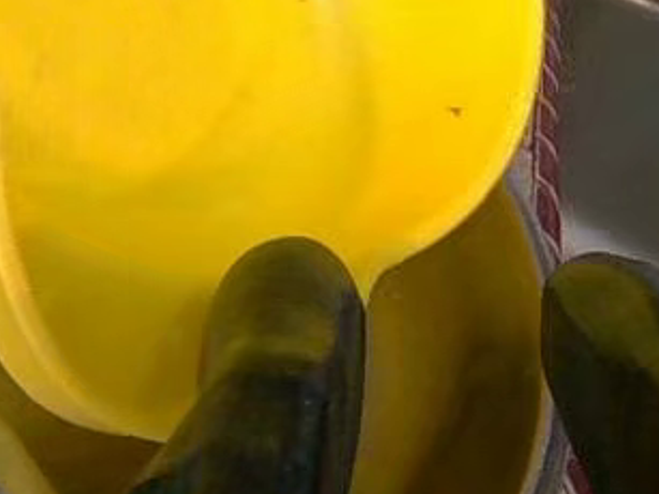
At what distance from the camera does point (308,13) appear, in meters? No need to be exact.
Maybe 0.17 m.
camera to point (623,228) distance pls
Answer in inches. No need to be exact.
It's roughly 18 in from the lens.
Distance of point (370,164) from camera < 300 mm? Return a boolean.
true
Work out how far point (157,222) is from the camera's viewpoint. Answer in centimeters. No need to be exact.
Its depth is about 15 cm.
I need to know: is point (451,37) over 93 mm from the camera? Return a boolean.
true
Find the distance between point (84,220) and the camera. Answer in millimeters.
Around 138 mm.
